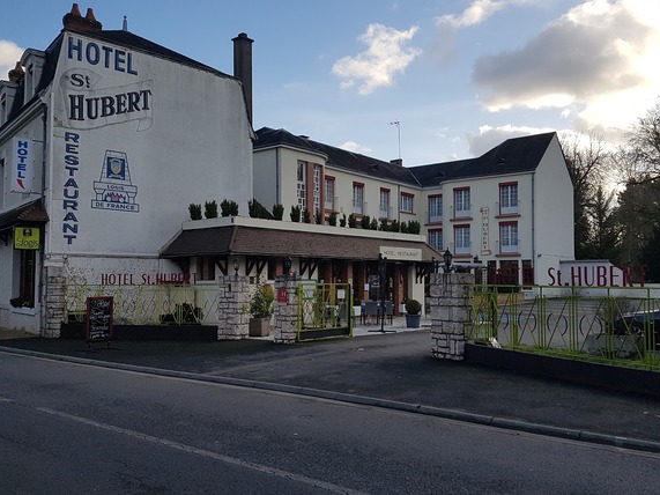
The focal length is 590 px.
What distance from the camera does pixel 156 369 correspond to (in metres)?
13.4

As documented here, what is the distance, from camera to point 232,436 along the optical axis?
24.2 feet

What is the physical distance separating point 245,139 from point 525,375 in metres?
19.8

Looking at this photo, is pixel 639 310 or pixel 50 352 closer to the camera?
pixel 639 310

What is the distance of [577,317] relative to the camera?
11.3 meters

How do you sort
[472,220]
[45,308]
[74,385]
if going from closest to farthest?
[74,385] < [45,308] < [472,220]

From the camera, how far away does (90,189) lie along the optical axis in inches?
885

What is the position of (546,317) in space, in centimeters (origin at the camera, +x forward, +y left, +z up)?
(1194, -442, -143)

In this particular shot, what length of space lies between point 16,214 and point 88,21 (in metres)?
8.66

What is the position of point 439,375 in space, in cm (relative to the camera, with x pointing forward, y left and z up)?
(1203, -226, -262)

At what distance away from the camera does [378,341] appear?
1811 centimetres

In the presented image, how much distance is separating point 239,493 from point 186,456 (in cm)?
142

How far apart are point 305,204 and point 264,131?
5.97m

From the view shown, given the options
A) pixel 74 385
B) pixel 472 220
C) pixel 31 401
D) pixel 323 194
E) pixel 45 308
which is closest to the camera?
pixel 31 401

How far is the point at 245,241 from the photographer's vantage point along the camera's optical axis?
22.3 meters

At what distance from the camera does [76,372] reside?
43.1ft

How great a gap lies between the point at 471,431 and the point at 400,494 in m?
2.96

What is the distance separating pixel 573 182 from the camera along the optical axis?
175 feet

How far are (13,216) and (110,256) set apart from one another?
3565 millimetres

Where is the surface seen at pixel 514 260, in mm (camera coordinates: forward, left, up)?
(43845, -13881, -997)

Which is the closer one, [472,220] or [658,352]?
[658,352]

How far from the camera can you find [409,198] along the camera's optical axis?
48876 millimetres

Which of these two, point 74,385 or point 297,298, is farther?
point 297,298
